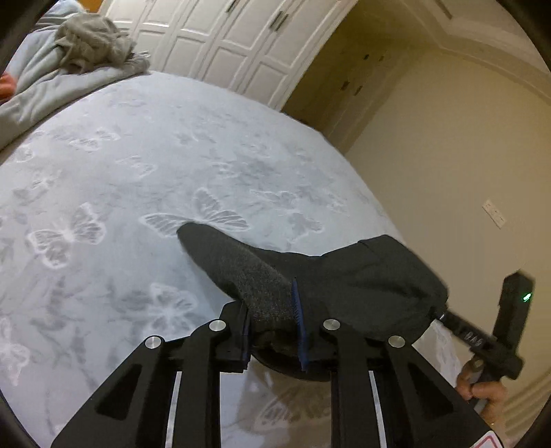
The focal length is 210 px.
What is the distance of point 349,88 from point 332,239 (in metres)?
3.742

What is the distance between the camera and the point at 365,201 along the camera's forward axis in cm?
79.3

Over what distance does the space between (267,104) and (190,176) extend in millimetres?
1850

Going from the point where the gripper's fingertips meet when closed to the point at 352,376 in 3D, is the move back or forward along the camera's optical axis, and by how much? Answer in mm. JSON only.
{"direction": "back", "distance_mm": 77}

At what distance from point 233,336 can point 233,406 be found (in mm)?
149

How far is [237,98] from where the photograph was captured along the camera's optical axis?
106.0cm

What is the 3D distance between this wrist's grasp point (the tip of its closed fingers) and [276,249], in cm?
21.5

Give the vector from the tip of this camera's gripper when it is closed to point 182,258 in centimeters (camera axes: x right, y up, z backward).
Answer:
(-11.8, 0.1, -11.6)

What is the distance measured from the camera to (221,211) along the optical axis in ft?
1.127

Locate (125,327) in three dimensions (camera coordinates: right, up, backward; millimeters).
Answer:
(-148, -93, -154)

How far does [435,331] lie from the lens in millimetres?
420

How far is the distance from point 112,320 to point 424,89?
306.8cm

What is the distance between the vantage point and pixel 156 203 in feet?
0.930

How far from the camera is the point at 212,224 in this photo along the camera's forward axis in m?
0.314

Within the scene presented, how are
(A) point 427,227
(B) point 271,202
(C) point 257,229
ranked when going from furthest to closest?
(A) point 427,227
(B) point 271,202
(C) point 257,229

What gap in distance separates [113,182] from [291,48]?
2004mm

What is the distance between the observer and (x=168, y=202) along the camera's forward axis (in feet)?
0.977

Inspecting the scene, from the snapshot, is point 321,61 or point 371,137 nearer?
point 371,137

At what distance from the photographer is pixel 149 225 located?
25.2cm

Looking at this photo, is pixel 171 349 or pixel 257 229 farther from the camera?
pixel 257 229

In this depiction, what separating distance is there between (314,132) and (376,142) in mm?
1525

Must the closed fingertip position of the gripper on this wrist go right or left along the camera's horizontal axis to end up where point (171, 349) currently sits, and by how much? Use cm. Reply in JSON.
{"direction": "left", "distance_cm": 4.1}

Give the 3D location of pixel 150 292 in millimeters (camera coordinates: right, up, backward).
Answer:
(-136, -66, -195)

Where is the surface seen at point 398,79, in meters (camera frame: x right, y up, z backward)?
(1.690, 2.111, -2.036)

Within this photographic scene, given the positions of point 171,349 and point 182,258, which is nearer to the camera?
point 171,349

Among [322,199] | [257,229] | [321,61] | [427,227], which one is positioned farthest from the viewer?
[321,61]

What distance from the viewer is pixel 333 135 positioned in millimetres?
3203
